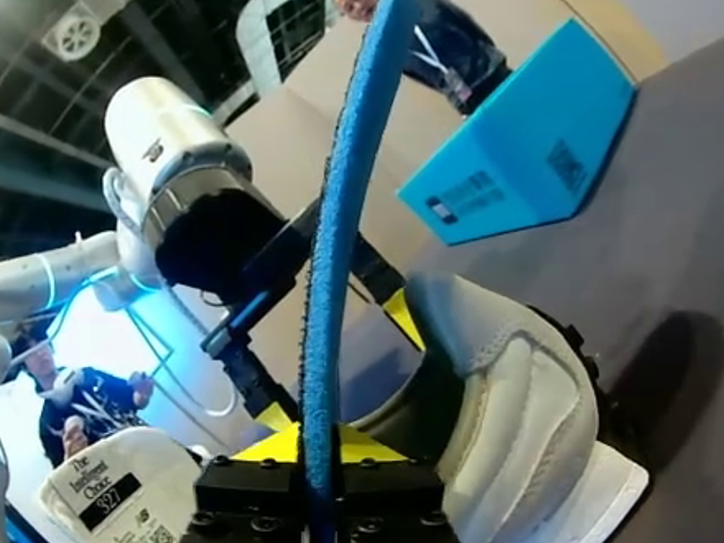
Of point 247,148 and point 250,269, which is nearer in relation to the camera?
point 250,269

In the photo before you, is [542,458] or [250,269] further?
[250,269]

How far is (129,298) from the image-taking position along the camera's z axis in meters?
0.570

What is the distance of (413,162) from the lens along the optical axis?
1.887 meters

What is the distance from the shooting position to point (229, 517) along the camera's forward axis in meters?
0.057

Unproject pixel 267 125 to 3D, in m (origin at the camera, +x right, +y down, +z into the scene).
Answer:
(-0.527, -0.859, 1.841)

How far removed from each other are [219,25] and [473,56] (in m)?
4.602

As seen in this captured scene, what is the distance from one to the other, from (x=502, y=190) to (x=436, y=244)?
0.370 m

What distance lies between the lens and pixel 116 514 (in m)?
0.088

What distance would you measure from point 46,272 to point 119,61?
15.455ft

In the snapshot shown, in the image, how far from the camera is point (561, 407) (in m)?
0.094

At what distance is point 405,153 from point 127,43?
4.126m

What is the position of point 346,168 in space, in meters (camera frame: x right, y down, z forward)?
(-0.003, -0.024, 0.078)

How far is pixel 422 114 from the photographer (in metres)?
1.812

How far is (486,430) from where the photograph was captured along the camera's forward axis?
0.090 m

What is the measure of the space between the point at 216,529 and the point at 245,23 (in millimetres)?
5728

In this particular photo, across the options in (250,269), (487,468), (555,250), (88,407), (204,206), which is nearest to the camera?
(487,468)

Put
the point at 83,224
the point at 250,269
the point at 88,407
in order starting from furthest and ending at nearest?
the point at 83,224, the point at 88,407, the point at 250,269

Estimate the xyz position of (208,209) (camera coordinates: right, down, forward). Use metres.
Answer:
(-0.083, -0.035, 0.174)

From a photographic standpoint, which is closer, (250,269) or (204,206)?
(204,206)

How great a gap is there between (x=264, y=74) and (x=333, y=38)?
402.3cm

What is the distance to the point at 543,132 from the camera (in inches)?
11.98

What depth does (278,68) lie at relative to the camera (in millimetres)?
5083
